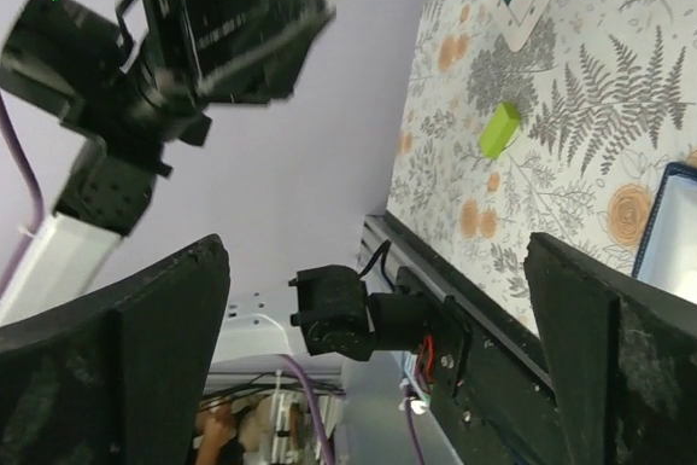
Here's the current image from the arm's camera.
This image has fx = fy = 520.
Q: How much space is there between your fingertips and the green block seen at (504, 121) (m)?
A: 0.343m
